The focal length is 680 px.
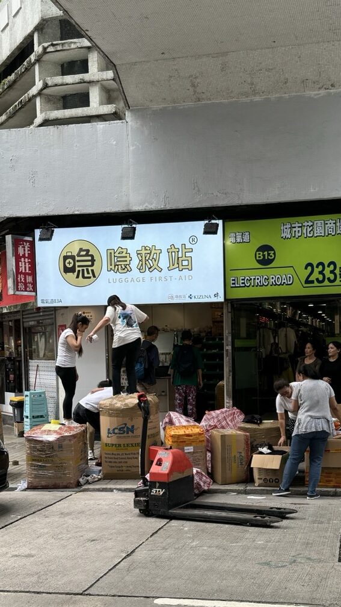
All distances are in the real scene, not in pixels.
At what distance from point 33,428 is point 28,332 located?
6243 millimetres

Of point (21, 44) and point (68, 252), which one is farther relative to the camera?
point (21, 44)

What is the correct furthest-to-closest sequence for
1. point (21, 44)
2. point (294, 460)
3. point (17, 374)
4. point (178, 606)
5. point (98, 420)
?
point (21, 44)
point (17, 374)
point (98, 420)
point (294, 460)
point (178, 606)

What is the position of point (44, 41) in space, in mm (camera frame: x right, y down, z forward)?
(-7111, -14714, 38469)

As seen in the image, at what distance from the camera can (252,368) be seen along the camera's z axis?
11992 millimetres

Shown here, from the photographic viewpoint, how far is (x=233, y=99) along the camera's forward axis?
10805 millimetres

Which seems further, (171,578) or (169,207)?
(169,207)

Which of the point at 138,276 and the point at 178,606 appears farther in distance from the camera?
the point at 138,276

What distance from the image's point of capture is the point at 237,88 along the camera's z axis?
35.0 ft

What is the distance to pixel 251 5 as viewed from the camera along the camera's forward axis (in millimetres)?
8883

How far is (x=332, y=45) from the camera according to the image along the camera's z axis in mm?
9898

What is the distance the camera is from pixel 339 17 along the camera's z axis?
30.3 ft

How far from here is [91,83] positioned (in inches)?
1510

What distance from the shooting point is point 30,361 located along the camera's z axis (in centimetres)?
1516

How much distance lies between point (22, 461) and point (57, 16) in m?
32.0

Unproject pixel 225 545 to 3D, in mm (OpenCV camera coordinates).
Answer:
(500, 2190, 6180)

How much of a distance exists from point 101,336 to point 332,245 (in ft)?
14.6

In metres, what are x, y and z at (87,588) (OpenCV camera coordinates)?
(-0.62, 2.14, 5.14)

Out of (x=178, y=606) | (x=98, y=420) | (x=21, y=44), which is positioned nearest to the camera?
(x=178, y=606)

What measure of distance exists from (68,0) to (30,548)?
662 cm

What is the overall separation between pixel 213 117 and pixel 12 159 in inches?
142

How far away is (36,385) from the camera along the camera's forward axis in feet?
48.3

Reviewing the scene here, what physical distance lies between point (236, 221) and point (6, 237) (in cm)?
398
